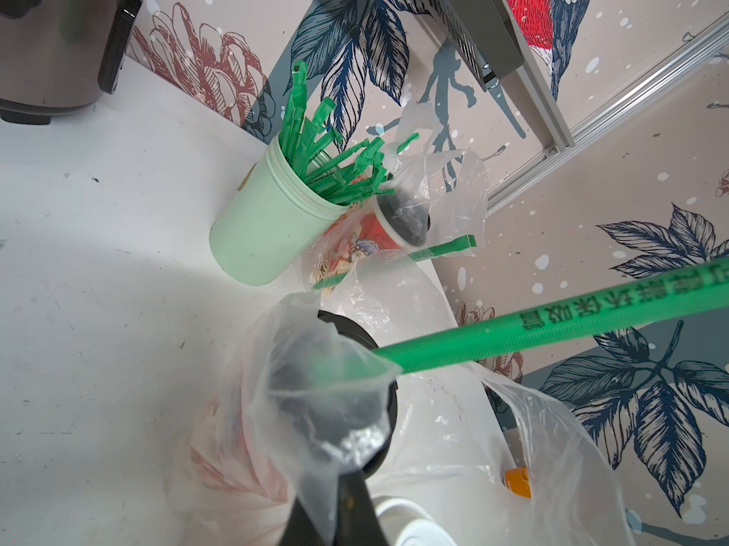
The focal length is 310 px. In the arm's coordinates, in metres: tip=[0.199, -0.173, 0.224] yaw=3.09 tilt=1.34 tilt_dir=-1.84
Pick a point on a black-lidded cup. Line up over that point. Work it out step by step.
Black-lidded cup: at (403, 217)
Where the gripper would land: (117, 526)
Error right in the image ~ 0.147 m
Error up in the image ~ 0.270 m
Image right, in the arm's axes = (cos(yaw), sin(yaw)) = (cos(3.09), sin(3.09)) = (-0.999, 0.052)
Image up, in the arm's axes = (-sin(yaw), cos(yaw)) = (-0.052, -0.999)
Move = error right * image right + error up * image up = 0.147 * (-0.999, 0.052) + 0.270 * (-0.052, -0.999) = (-0.161, -0.262) m
Target = tip + move = (0.199, -0.173) + (-0.161, -0.262) = (0.038, -0.435) m
Distance to move = sqrt((-0.161)**2 + (-0.262)**2) = 0.308 m
Lined up to begin with (within 0.02 m)? 0.308 >= 0.02, so no
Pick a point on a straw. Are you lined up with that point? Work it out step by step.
Straw: at (556, 316)
Where the gripper would land: (117, 526)
Error right in the image ~ 0.036 m
Error up in the image ~ 0.025 m
Image right, in the arm's axes = (cos(yaw), sin(yaw)) = (cos(3.09), sin(3.09)) = (-0.999, 0.052)
Image up, in the arm's axes = (-sin(yaw), cos(yaw)) = (-0.052, -0.999)
Move = error right * image right + error up * image up = 0.036 * (-0.999, 0.052) + 0.025 * (-0.052, -0.999) = (-0.037, -0.023) m
Target = tip + move = (0.199, -0.173) + (-0.037, -0.023) = (0.162, -0.196) m
Distance to move = sqrt((-0.037)**2 + (-0.023)**2) = 0.044 m
Lined up (within 0.02 m)? 0.044 >= 0.02, so no
